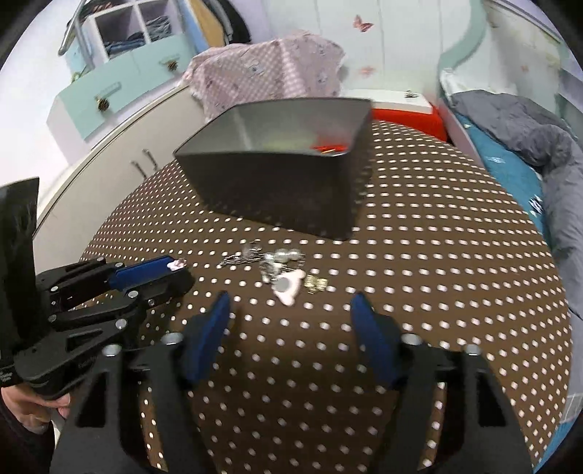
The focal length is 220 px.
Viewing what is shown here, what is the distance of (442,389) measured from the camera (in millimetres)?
79

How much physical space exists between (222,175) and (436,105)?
65.80 inches

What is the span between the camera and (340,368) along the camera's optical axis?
0.103 m

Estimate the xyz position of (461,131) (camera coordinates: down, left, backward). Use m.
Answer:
(-0.517, -0.827, -0.764)

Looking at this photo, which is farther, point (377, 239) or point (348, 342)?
point (377, 239)

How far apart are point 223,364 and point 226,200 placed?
0.124 meters

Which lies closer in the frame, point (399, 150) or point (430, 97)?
point (399, 150)

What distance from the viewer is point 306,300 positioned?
13.3 centimetres

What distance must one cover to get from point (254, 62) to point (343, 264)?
3.056 feet

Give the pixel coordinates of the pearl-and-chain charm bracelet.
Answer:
[281,270]

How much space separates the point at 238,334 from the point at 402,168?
19.4 centimetres

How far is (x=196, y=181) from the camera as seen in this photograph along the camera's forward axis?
17.4cm

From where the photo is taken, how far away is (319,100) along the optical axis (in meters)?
0.164

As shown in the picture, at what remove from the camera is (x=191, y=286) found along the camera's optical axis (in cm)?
15.4

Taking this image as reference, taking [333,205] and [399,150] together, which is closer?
[333,205]

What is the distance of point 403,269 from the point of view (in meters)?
0.130

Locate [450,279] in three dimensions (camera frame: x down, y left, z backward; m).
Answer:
(0.026, -0.103, -0.117)

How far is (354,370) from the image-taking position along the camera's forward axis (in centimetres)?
10.1
